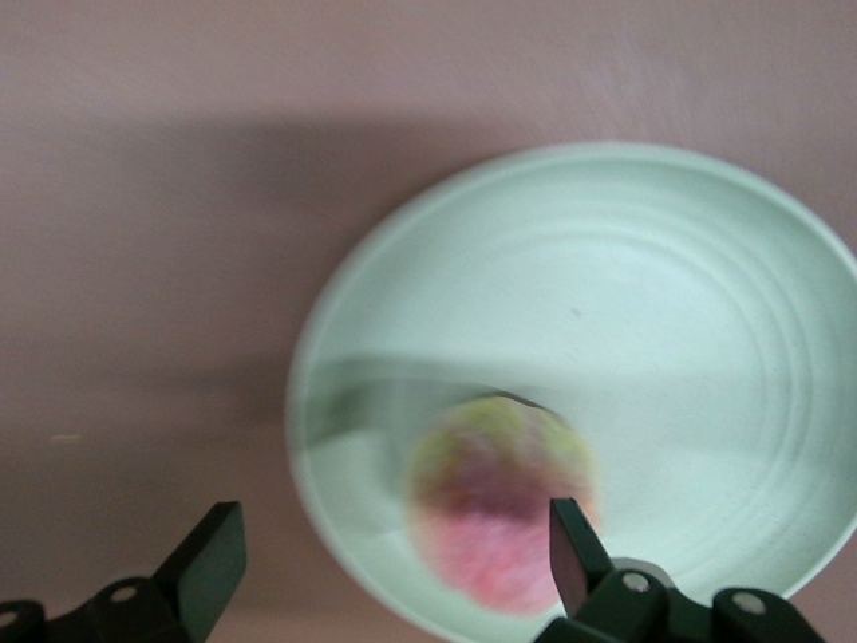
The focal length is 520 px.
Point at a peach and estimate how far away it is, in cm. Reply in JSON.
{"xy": [504, 521], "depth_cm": 18.7}
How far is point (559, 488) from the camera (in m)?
0.20
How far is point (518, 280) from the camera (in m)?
0.20
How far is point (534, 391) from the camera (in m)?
0.21
